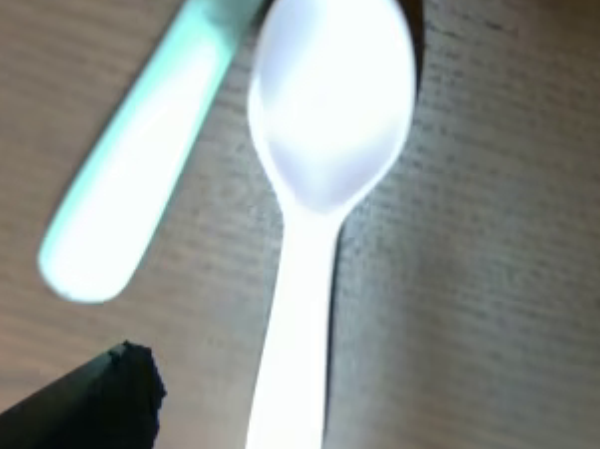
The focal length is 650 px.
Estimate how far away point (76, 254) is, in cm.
15.2
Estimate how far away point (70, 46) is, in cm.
13.4
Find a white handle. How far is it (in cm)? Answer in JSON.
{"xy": [286, 416], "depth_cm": 17.9}
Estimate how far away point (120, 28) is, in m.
0.132
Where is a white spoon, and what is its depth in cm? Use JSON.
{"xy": [335, 66], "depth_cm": 12.2}
